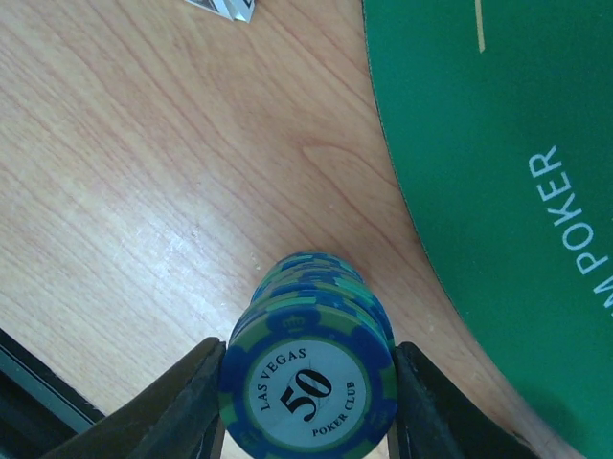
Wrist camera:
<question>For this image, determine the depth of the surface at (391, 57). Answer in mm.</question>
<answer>120 mm</answer>
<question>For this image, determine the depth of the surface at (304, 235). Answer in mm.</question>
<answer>131 mm</answer>
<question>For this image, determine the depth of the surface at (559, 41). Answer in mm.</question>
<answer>118 mm</answer>
